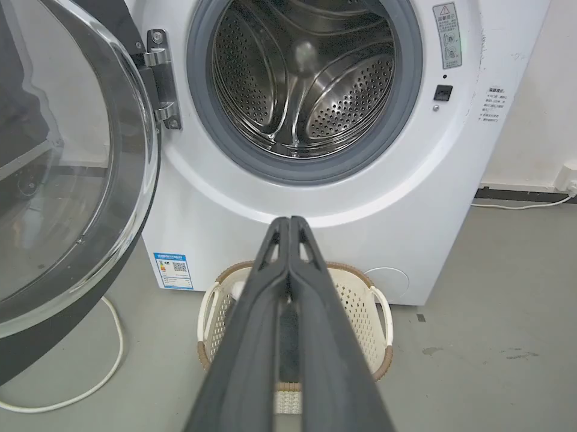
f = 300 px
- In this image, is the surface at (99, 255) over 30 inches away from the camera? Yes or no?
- no
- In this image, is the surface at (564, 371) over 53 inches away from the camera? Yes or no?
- no
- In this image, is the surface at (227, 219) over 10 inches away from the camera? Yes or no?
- yes
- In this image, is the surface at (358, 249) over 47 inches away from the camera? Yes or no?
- no
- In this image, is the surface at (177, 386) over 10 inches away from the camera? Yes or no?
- yes
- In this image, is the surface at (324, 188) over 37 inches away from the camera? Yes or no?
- no
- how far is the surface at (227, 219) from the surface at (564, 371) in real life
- ~29.2 inches
